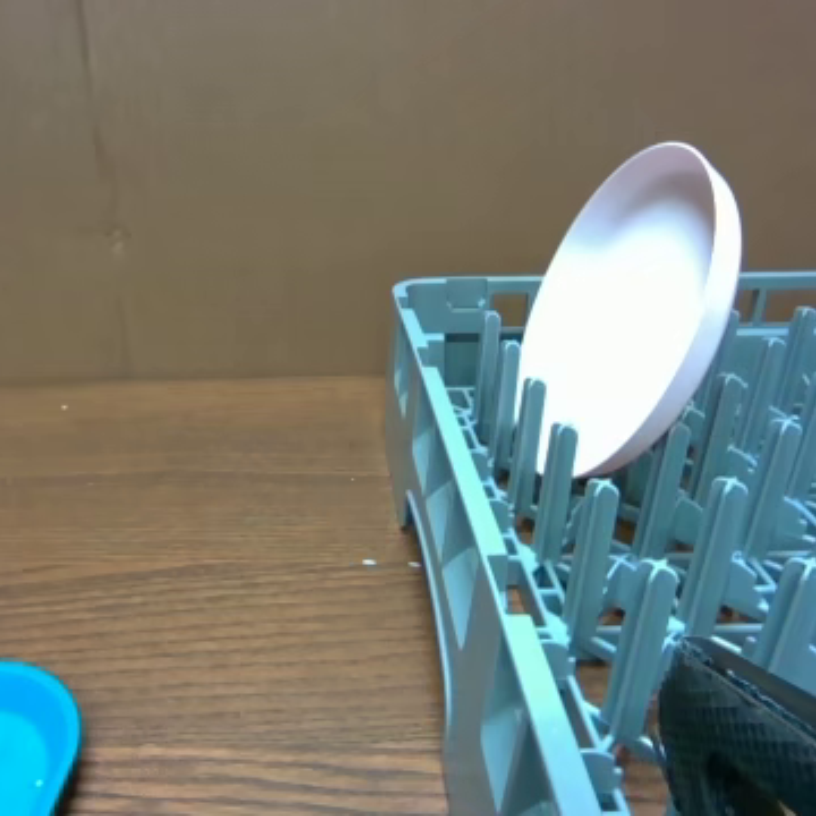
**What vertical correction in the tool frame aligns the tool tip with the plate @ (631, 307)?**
It's 2 inches down.

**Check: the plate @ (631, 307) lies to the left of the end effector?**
Nope

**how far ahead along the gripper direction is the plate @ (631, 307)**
13 inches in the pointing direction.

